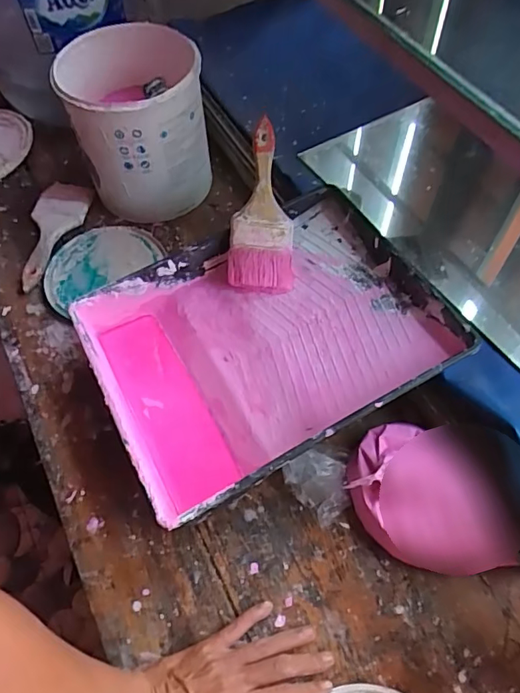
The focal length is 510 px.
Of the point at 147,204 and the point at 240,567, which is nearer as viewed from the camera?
the point at 240,567

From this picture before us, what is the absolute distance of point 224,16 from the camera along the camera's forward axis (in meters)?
0.900

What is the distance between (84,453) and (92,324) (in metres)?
0.149

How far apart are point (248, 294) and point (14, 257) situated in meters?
0.354

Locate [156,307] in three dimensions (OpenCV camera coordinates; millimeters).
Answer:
(-127, -48, 626)

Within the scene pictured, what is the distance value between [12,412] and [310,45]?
1129 millimetres

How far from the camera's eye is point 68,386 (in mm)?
603

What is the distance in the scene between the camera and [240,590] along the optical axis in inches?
18.88

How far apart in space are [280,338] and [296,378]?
2.10 inches

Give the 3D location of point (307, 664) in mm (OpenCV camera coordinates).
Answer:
(41, 271, 433)

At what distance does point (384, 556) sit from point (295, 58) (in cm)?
77.2

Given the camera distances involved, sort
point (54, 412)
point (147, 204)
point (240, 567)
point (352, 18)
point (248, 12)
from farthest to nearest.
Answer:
point (248, 12), point (352, 18), point (147, 204), point (54, 412), point (240, 567)

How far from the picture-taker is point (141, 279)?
587mm

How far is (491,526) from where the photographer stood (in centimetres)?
49.2

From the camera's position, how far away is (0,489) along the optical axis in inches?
50.36

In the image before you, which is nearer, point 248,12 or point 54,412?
point 54,412

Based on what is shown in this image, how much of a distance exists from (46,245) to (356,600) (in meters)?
0.592

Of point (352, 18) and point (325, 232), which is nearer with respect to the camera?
point (325, 232)

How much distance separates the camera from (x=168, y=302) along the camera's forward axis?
0.603 m

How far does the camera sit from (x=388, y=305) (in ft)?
1.858

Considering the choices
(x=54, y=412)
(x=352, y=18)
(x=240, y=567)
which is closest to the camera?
(x=240, y=567)

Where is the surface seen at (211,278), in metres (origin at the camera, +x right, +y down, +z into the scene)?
(-0.059, -0.082, 0.620)

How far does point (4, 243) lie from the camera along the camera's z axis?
28.36 inches
